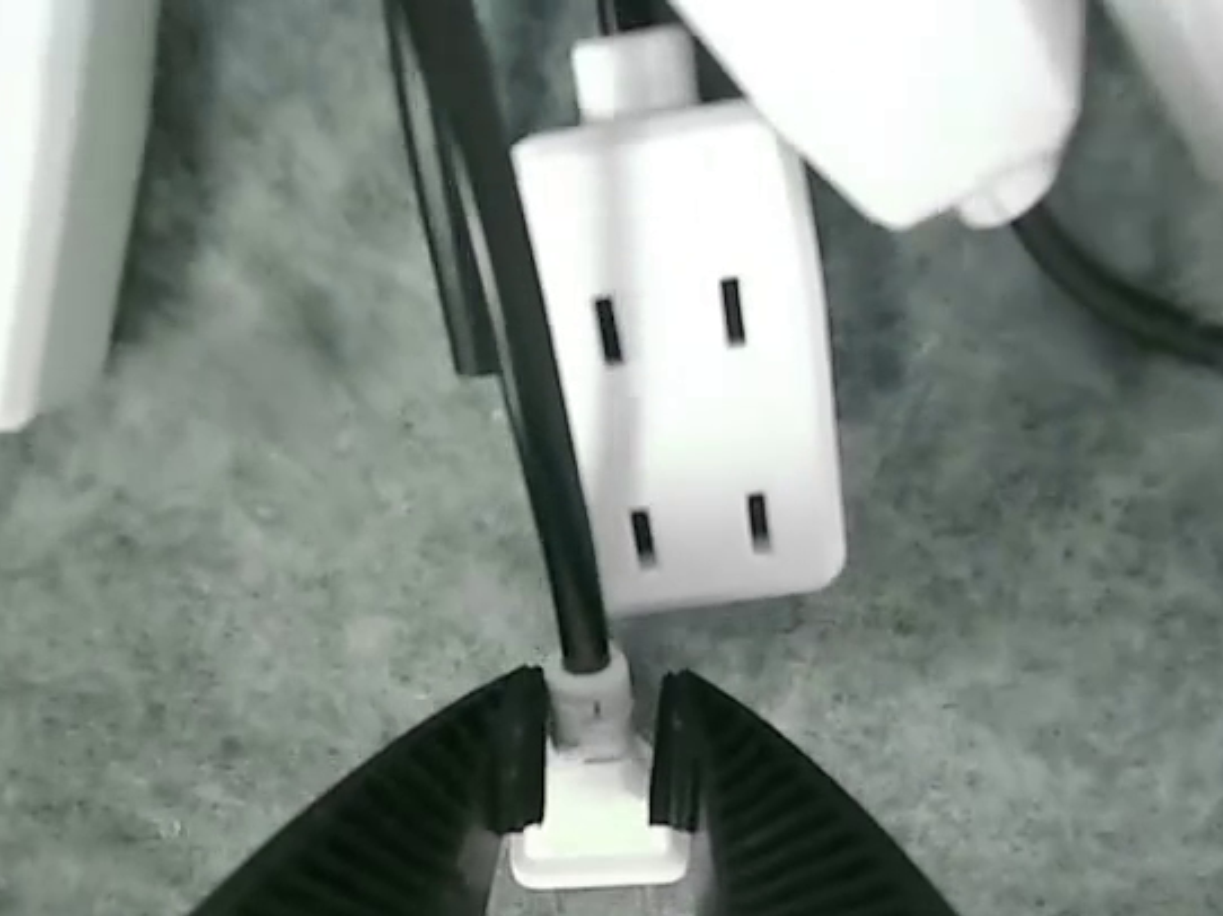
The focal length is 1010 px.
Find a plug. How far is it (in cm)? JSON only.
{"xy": [671, 224], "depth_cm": 9.4}
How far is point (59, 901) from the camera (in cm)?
15.4
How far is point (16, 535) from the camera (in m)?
0.128
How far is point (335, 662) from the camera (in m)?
0.136
